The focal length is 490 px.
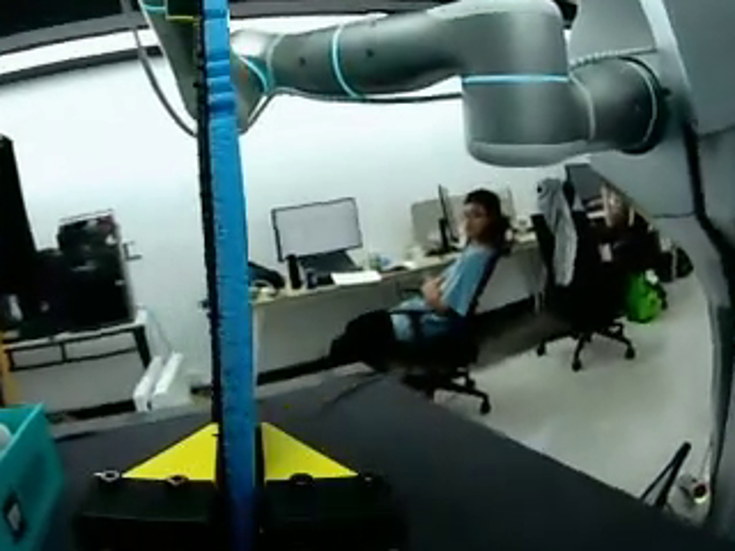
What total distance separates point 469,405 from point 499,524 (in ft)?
7.291

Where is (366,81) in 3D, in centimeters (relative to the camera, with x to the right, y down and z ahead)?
(0.6, -22.7, 54.4)

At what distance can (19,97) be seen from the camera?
100.45 inches

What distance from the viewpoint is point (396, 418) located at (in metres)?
0.818

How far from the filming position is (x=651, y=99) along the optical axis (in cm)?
52.0

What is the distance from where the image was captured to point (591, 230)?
8.865ft

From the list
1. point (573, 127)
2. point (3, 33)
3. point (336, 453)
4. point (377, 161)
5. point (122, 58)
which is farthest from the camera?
point (377, 161)

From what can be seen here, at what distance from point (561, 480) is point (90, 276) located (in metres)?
2.664

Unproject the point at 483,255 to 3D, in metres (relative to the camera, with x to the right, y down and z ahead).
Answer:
(0.598, -0.091, 2.440)

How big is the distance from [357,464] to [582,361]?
8.586 ft

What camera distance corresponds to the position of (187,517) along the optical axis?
6.5 cm

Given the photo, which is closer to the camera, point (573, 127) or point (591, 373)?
point (573, 127)

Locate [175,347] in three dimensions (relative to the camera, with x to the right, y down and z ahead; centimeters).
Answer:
(-126.3, 50.2, 304.4)

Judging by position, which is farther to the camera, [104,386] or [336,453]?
[104,386]

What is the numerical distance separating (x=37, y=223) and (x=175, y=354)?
4.237ft

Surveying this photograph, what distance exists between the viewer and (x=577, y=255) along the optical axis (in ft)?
8.914

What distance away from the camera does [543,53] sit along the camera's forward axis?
0.425 meters

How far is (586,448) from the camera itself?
1.856 m

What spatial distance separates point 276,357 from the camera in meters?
3.179

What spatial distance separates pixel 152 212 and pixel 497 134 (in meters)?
2.953

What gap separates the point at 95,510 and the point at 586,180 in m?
4.928

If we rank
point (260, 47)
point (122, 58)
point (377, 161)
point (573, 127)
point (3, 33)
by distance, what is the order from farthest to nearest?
1. point (377, 161)
2. point (122, 58)
3. point (3, 33)
4. point (260, 47)
5. point (573, 127)

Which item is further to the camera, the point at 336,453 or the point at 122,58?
the point at 122,58
